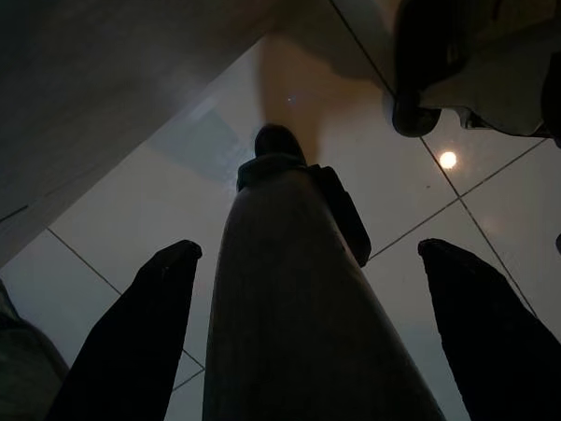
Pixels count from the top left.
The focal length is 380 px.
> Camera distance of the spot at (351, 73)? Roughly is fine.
about 51 cm
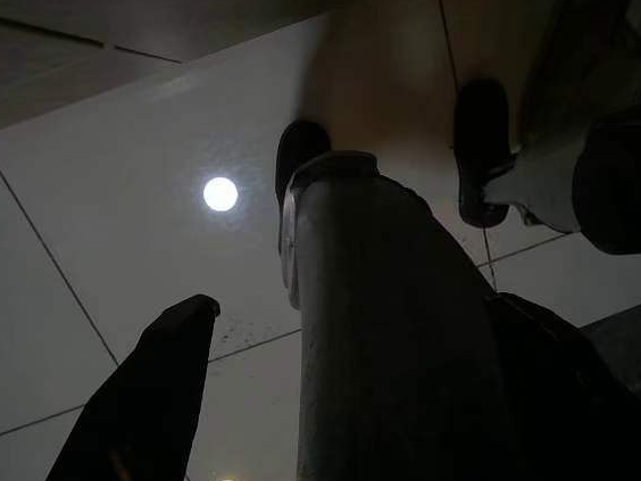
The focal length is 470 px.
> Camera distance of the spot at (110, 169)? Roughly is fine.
about 56 cm
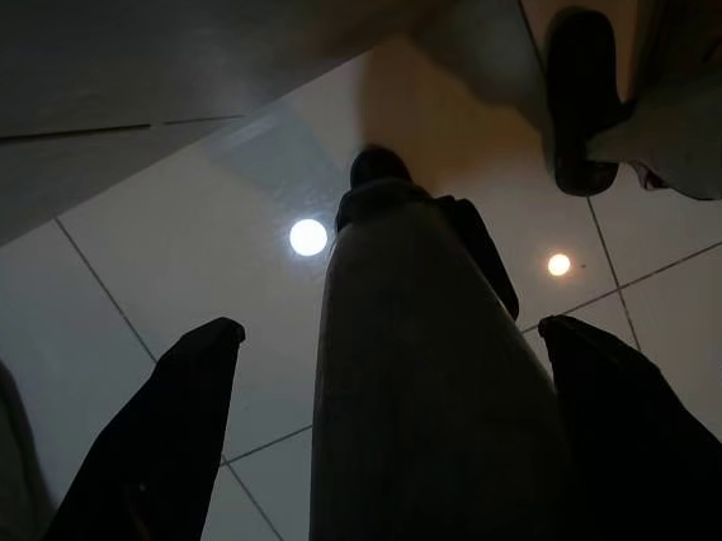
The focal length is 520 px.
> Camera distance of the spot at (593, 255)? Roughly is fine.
about 61 cm
